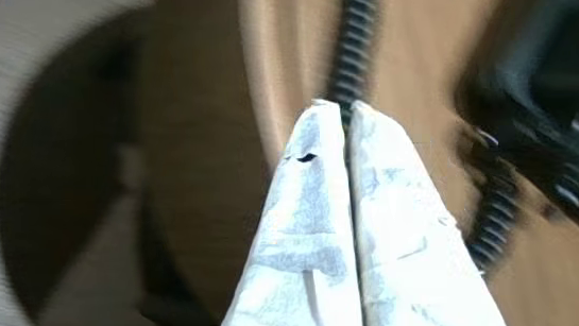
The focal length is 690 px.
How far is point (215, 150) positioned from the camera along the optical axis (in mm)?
298

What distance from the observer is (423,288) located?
90mm

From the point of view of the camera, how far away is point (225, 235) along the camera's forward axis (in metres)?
0.32

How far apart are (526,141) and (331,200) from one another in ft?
0.67

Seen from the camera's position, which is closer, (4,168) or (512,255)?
(512,255)

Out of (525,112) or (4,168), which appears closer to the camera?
(525,112)

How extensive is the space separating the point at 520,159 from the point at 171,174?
0.553 feet

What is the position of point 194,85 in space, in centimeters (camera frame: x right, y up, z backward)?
(-4.1, 3.4, -30.4)

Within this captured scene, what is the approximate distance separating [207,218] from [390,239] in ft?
0.79

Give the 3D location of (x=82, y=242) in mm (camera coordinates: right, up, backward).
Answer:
(-278, -108, -933)

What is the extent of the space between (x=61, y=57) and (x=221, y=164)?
0.71m

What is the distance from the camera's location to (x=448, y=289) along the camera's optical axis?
0.09m

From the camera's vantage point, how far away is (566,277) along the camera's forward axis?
1.109 ft

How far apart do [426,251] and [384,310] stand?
0.01 m

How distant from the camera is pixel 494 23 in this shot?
12.38 inches

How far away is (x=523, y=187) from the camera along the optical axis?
32.4 cm

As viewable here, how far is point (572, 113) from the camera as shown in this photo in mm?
278

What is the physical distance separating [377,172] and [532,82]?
188mm

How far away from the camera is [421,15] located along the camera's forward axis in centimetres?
30.5

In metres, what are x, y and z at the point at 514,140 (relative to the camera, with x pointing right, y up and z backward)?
(0.094, 0.009, -0.289)
